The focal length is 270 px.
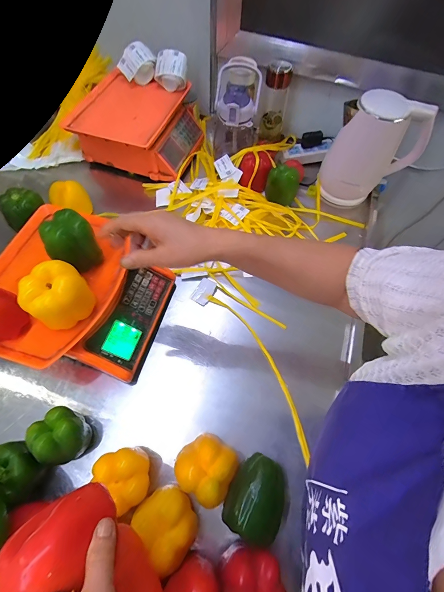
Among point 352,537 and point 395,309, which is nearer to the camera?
point 352,537

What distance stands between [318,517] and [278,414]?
1.889ft

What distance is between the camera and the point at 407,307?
240 mm

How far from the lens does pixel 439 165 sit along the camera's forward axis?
0.824 m

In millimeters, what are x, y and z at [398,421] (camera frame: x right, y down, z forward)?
(133, 95, 205)

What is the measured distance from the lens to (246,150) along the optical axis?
74.0 centimetres

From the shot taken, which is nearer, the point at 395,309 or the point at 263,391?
the point at 395,309

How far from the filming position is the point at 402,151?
0.694 metres

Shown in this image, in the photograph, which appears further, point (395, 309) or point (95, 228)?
point (95, 228)

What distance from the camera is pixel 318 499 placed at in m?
0.240

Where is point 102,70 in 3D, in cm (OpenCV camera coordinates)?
(-43.7, -82.3, 98.7)

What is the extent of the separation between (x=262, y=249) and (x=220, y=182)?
0.456 m

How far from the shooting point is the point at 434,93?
712 mm

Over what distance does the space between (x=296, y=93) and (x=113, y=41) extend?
641 millimetres

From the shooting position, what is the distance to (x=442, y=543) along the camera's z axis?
0.145 m

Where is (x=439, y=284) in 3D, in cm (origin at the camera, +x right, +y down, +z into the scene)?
(17.8, -0.9, 22.1)

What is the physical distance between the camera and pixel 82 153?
78.1 cm

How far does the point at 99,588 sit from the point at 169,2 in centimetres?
121.0

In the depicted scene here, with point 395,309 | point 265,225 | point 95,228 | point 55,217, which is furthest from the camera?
point 265,225

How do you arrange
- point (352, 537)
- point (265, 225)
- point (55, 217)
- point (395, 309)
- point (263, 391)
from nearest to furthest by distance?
point (352, 537) < point (395, 309) < point (55, 217) < point (265, 225) < point (263, 391)

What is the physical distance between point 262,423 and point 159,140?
2.745 ft

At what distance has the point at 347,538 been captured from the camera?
0.198m

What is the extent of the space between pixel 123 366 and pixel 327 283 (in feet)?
1.204
